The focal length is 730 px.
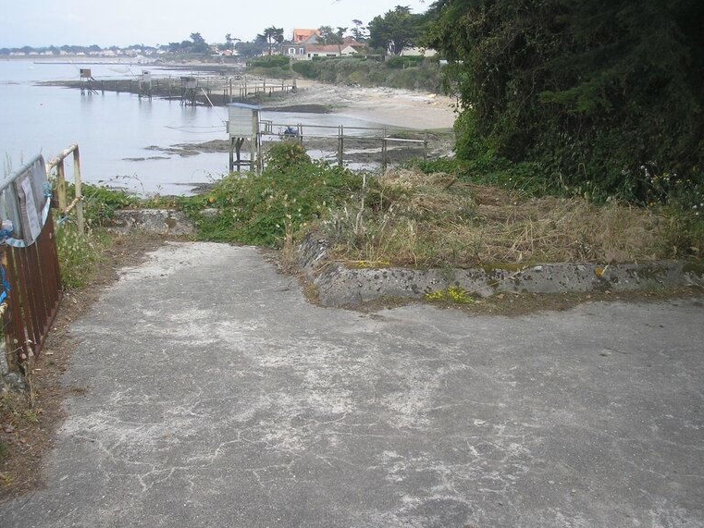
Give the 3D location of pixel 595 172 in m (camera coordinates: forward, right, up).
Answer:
(10.89, 3.61, 1.36)

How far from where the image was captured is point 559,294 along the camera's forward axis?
267 inches

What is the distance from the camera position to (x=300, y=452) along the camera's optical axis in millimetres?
4028

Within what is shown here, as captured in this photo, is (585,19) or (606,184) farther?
(606,184)

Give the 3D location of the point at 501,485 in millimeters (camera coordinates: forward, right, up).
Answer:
(3737, 761, -1123)

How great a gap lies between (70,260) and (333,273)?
2618mm

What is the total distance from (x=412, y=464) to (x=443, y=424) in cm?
51

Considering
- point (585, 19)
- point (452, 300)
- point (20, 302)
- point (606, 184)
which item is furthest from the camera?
point (606, 184)

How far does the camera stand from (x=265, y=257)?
8.51m

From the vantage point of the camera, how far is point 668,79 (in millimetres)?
9214

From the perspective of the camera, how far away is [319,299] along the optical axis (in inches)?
263

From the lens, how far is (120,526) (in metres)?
3.38

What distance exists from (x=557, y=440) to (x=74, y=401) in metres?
2.94

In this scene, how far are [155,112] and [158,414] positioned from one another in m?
74.7

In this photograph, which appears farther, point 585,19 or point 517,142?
point 517,142

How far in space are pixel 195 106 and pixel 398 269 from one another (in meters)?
75.8

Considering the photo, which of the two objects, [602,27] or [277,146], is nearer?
[602,27]

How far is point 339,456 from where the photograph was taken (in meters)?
4.00

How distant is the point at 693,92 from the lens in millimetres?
9035

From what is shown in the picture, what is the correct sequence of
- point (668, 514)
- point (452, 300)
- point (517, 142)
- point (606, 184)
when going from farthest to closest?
point (517, 142) → point (606, 184) → point (452, 300) → point (668, 514)

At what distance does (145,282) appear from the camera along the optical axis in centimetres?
730

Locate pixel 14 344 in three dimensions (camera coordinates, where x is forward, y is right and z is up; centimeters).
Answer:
(468, -215, -51)

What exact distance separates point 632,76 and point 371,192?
3.44 meters
